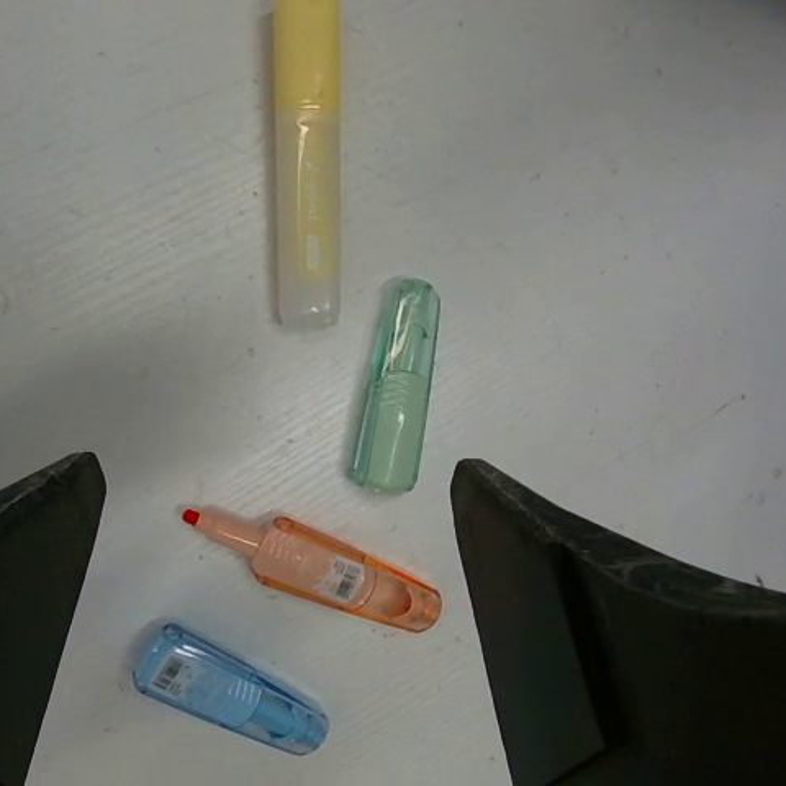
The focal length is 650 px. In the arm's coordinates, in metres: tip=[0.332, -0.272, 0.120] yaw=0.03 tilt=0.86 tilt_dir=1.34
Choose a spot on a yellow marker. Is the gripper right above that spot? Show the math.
Yellow marker: pixel (307, 25)
Going straight down, the gripper lands at: (208, 426)
Error right in the image ≈ 0.031 m
Error up in the image ≈ 0.142 m
Image right, in the arm's axes = (cos(yaw), sin(yaw)) = (cos(0.03), sin(0.03)) = (1.000, 0.030)
Image up, in the arm's axes = (-sin(yaw), cos(yaw)) = (-0.030, 1.000)
Move = error right × image right + error up × image up = 0.031 × (1.000, 0.030) + 0.142 × (-0.030, 1.000) = (0.027, 0.143) m
Target = tip + move = (0.332, -0.272) + (0.027, 0.143) = (0.359, -0.129) m
Length of the move = √(0.027² + 0.143²) = 0.146 m
Lined up (within 0.02 m)? 0.146 ≥ 0.02, so no
